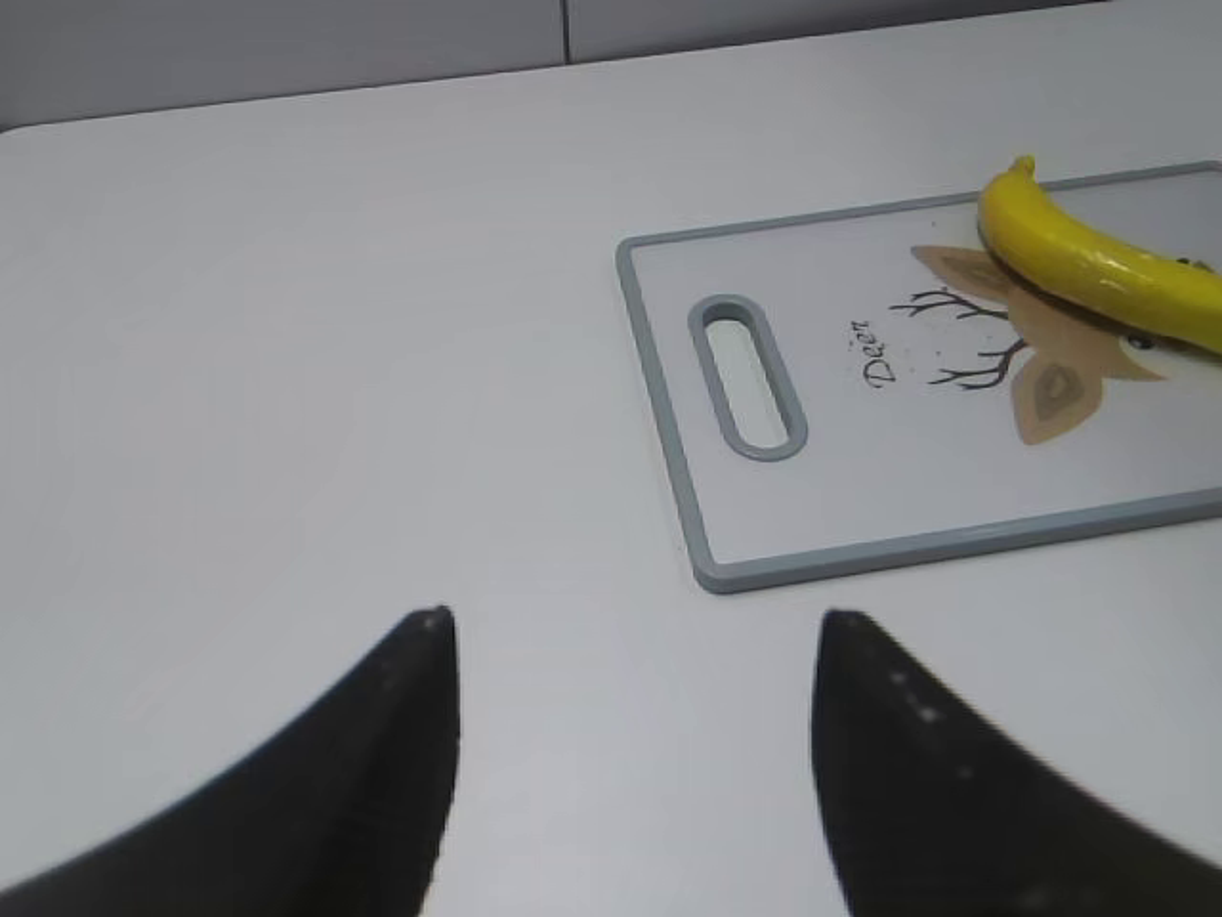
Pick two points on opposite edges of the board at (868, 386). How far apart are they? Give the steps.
Real size ~ 24.5 cm
Opposite edges: (655, 419), (1165, 341)
Size in the image = sqrt((1165 - 655)**2 + (419 - 341)**2) = 516 px
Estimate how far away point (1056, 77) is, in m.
0.616
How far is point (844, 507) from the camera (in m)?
0.392
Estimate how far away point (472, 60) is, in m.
0.638
